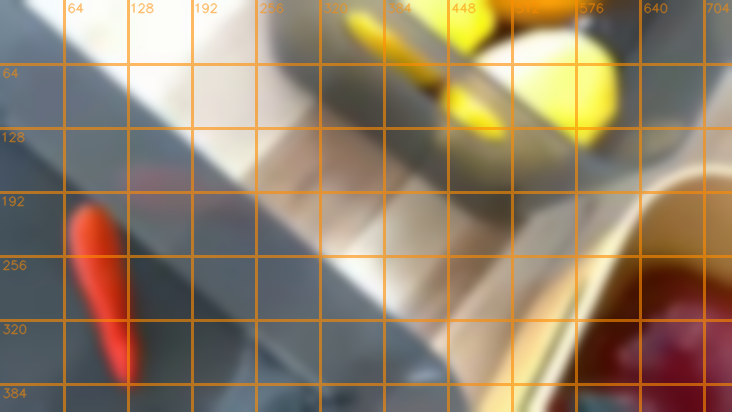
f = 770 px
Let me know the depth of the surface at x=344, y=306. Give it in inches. Approximately 7.5 inches.
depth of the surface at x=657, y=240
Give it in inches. The depth is 9.5 inches.
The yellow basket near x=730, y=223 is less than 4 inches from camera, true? nope
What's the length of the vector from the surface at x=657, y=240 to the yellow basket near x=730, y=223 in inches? roughly 0.9 inches
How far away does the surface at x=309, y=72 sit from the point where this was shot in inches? Depth: 10.9 inches.
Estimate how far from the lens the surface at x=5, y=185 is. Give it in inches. The surface at x=5, y=185 sits about 9.8 inches away.
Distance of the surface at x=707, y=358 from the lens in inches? 8.9 inches.
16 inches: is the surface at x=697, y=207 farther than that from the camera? nope
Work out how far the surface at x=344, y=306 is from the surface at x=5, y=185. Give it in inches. ~5.1 inches
